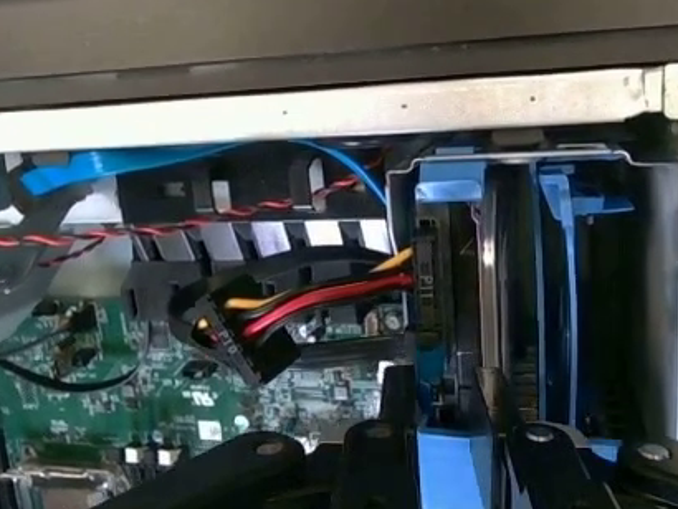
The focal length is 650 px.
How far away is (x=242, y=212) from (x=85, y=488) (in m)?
0.271

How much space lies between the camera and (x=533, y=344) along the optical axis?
0.672ft

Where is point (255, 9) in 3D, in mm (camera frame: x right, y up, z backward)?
(-19, 56, -147)

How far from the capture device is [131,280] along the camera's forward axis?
27.1cm

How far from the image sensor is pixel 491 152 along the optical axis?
156 mm

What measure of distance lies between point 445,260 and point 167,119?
0.079 metres

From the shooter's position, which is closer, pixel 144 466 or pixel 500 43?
pixel 500 43

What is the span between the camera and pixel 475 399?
0.179m

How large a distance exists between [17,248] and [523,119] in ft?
0.541

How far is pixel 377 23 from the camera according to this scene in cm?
13.9

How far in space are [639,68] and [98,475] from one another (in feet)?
1.251

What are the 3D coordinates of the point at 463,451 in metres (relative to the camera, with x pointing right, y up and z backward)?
(0.034, -0.053, -0.178)

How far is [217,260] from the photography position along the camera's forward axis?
0.844 ft

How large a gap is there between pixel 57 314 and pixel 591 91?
0.339 metres

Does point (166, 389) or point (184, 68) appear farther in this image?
point (166, 389)

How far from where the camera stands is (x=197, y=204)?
23.5 cm

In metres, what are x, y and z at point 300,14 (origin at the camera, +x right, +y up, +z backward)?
(-0.009, 0.054, -0.144)

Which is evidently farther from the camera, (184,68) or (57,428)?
(57,428)

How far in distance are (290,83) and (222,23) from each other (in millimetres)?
21

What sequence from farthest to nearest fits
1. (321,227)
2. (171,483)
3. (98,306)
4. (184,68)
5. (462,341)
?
1. (98,306)
2. (321,227)
3. (462,341)
4. (184,68)
5. (171,483)

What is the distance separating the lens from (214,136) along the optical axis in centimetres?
16.0

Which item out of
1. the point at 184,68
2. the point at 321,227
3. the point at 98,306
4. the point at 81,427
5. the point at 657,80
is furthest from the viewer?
the point at 81,427

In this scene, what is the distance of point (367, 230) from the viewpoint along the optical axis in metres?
0.230
